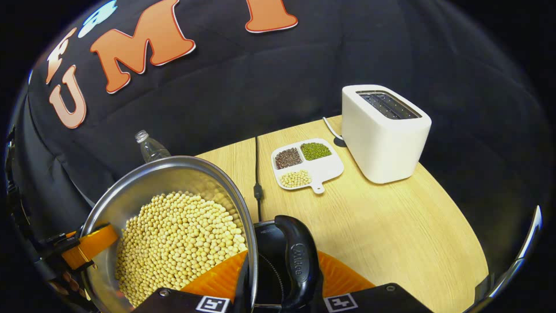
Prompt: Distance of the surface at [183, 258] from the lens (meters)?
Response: 0.141 m

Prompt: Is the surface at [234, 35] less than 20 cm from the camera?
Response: No

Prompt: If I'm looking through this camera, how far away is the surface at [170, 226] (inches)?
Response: 6.8 in

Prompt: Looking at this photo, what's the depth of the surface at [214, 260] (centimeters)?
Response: 14.1 cm

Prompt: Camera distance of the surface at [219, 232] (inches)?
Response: 6.4 in

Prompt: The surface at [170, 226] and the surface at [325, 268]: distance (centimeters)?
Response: 17.5 cm

